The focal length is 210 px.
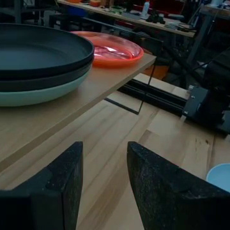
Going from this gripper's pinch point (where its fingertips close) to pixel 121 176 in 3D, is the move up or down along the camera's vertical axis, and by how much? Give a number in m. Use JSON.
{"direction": "down", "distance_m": 0.084}

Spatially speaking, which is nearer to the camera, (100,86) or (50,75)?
(50,75)

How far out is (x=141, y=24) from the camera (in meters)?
2.817

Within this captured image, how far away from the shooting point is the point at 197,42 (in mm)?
2597

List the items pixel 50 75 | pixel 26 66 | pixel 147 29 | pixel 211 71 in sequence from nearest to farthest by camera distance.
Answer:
pixel 50 75
pixel 26 66
pixel 211 71
pixel 147 29

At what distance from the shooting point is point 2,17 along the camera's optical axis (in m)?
3.321

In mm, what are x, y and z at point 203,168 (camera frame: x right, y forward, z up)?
(169, 419, -103)

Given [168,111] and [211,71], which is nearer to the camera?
[211,71]

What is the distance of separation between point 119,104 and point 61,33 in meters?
0.278

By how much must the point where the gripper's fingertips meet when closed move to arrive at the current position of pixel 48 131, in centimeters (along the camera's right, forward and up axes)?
(-5.8, 7.4, 0.5)

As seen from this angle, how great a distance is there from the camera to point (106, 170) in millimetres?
354

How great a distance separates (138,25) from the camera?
112.75 inches

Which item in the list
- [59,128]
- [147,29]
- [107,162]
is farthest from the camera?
[147,29]

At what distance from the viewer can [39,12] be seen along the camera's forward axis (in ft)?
11.229

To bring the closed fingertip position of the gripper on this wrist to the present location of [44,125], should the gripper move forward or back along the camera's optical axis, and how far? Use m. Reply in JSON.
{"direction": "forward", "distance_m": 0.078}

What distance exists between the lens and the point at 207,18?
2.482 metres

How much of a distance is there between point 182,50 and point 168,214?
3.066 meters

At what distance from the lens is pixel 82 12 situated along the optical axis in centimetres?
309.2

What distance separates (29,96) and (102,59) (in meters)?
0.174

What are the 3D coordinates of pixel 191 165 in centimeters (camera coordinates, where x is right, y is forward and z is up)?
(14.5, 41.6, -9.8)

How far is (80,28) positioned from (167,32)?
1.163 meters

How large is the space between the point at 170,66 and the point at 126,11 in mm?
1490

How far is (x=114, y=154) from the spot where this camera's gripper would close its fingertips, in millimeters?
287

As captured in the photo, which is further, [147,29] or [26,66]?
[147,29]

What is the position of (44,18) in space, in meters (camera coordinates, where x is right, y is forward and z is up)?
(-1.160, 3.314, 1.605)

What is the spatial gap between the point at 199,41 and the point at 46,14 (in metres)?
2.446

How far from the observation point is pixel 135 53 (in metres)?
0.381
